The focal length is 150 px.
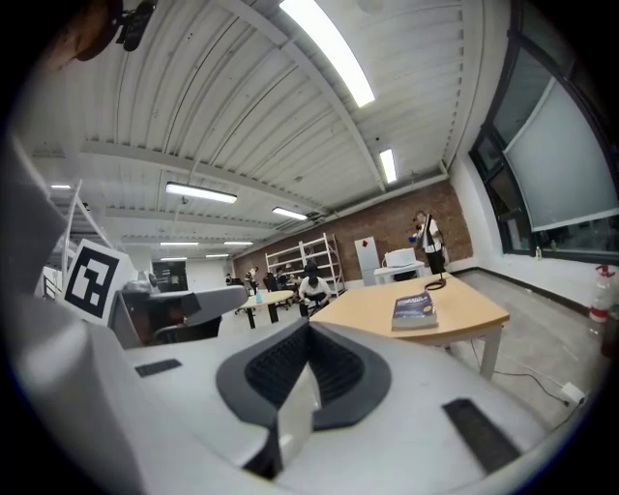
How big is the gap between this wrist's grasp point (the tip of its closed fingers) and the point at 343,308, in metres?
0.964

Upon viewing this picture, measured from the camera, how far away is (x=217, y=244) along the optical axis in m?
5.073

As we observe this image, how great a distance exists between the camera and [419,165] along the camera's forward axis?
2.774 metres

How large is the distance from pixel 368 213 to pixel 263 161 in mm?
3289

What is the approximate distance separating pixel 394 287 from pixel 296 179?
8.514 feet

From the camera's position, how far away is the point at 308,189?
3320 mm

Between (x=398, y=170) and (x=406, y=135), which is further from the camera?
(x=398, y=170)

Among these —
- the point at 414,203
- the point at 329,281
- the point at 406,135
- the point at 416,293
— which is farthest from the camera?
the point at 329,281

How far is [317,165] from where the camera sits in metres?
2.491

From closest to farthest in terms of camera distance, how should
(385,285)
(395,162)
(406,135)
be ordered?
(385,285)
(406,135)
(395,162)

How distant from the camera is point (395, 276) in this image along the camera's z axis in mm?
3097

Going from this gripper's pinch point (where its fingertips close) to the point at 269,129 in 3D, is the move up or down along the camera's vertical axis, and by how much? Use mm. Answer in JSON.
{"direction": "up", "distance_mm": 1551}

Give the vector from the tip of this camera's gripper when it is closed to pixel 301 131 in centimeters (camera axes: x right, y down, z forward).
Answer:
(-9.4, -160.3, 155.9)

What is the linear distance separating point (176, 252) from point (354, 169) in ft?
22.116

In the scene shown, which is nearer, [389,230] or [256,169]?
[256,169]

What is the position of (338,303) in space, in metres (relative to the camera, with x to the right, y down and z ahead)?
(0.238, 0.461, 1.123)

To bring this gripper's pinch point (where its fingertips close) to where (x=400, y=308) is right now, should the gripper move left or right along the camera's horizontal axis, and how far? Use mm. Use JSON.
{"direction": "right", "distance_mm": 423}

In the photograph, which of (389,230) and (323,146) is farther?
(389,230)

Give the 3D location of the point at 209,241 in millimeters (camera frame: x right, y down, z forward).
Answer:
(-3811, -200, 4943)

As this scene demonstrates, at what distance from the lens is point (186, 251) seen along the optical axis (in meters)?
4.850

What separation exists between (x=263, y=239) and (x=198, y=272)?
3086mm

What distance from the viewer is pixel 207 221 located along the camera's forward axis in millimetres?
3388

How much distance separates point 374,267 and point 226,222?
167.31 inches

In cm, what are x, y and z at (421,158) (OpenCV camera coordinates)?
(252.1, -198.5, 247.4)

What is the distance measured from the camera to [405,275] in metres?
2.948

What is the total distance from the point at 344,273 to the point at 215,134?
4653 mm

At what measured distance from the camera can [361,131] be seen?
1759 millimetres
